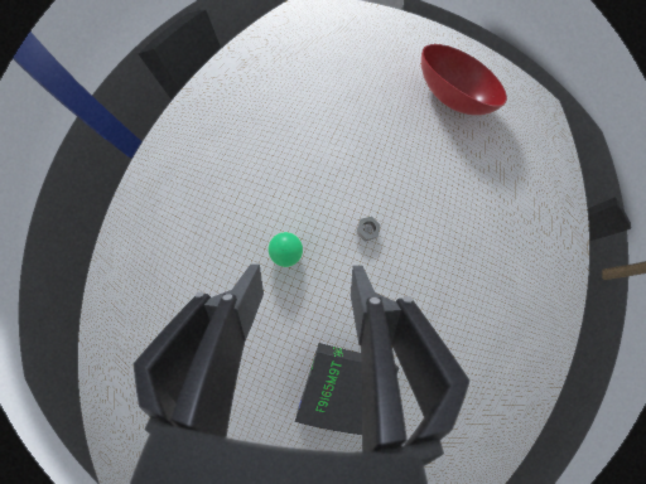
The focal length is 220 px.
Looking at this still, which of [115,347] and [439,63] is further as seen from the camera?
[439,63]

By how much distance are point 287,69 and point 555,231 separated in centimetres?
61.6

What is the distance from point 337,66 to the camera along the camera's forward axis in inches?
13.29

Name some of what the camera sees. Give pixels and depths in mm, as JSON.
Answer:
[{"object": "nut", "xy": [371, 223], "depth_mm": 270}, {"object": "ball", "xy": [285, 250], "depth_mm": 232}, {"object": "bowl", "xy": [462, 78], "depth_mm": 314}, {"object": "box", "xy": [333, 391], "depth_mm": 205}]

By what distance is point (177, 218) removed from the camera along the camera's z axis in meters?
0.28

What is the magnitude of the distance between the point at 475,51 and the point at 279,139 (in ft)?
2.16

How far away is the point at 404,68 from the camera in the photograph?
33.9 cm

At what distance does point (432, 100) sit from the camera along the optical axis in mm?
321

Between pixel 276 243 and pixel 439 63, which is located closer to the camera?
pixel 276 243

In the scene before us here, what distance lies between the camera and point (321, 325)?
255mm

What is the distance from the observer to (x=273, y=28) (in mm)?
380

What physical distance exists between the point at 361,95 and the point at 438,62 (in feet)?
0.66

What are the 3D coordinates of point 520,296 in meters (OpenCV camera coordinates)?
(0.316, 0.088, 0.253)

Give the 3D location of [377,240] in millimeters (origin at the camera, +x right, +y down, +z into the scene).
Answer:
(68, -2, 273)

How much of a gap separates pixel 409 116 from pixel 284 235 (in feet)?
0.92

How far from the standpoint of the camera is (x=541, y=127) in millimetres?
323

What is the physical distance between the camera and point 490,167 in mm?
295

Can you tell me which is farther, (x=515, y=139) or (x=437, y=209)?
(x=515, y=139)
